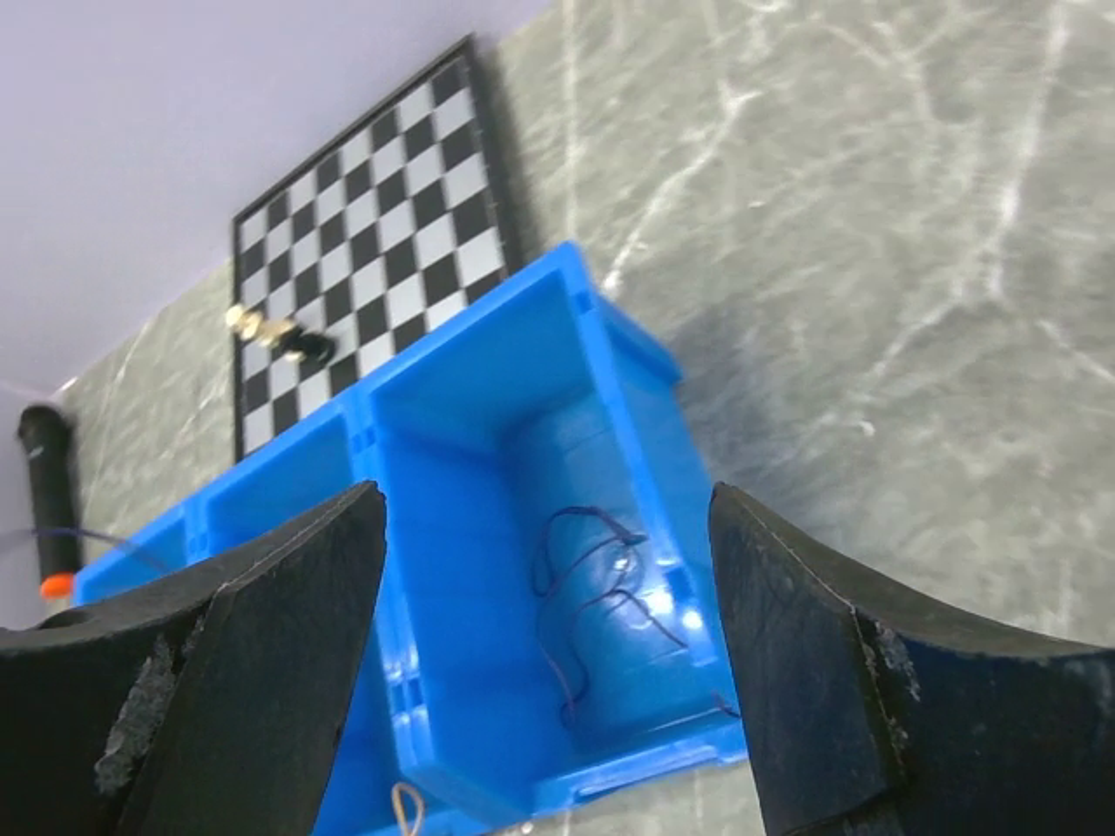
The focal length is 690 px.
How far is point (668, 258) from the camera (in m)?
0.431
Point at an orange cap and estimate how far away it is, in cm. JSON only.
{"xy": [60, 584], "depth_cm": 69.5}
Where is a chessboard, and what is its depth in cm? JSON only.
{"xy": [385, 234], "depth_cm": 55.2}
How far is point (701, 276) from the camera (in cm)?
41.6
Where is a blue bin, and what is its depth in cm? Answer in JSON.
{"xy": [532, 410], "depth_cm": 44.0}
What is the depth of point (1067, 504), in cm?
29.4
